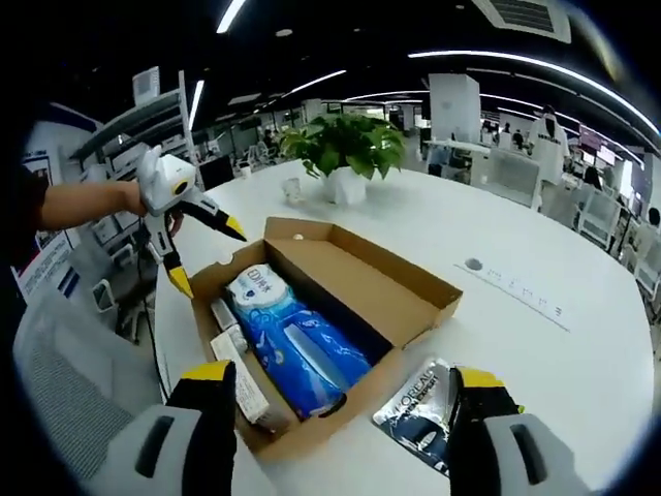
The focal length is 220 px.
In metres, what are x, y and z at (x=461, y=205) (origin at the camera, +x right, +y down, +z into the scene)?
(0.403, -0.206, 0.634)

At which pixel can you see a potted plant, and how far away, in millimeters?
(346, 145), 538 millimeters

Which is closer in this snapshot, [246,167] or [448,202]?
[448,202]

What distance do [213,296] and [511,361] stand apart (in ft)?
1.570

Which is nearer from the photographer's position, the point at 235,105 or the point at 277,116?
the point at 235,105

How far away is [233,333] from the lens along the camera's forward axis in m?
0.278

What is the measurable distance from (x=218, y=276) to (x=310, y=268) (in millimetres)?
169

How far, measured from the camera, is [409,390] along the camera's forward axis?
0.707ft

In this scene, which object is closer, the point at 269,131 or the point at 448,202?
the point at 448,202

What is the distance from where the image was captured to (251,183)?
117.2cm

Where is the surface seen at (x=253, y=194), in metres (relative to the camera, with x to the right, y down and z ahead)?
(-0.418, -0.343, 0.945)

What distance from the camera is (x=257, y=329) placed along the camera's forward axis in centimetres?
25.8

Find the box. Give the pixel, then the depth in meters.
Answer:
[310, 429], 0.138 meters

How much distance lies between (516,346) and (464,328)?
9.5cm

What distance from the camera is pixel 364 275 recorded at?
334 mm

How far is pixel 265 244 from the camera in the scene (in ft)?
1.174

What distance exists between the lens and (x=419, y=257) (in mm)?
423

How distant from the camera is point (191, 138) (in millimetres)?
1425

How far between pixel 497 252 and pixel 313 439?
0.502m

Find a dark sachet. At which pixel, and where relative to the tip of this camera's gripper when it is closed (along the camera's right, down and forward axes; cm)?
(413, 413), offset (6.9, 10.7, 6.3)
